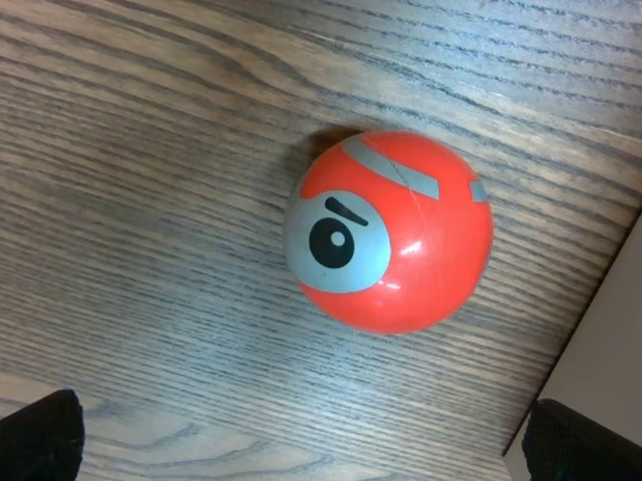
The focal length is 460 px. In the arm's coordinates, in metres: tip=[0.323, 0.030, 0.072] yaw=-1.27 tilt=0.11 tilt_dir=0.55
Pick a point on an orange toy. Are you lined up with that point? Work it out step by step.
Orange toy: pixel (387, 218)
Going straight down, the gripper lands at: (311, 269)
Error right in the picture: about 0.019 m
Error up in the picture: about 0.036 m
Picture right, in the arm's axes = (cos(yaw), sin(yaw)) = (cos(-1.27), sin(-1.27)) = (0.296, -0.955)
Picture up, in the arm's axes = (-sin(yaw), cos(yaw)) = (0.955, 0.296)
Move = error right * picture right + error up * picture up = 0.019 * (0.296, -0.955) + 0.036 * (0.955, 0.296) = (0.040, -0.007) m
Target = tip + move = (0.323, 0.030) + (0.040, -0.007) = (0.363, 0.023) m
Distance to move = sqrt(0.040^2 + (-0.007)^2) = 0.041 m
Lined up (within 0.02 m)? 0.041 >= 0.02, so no
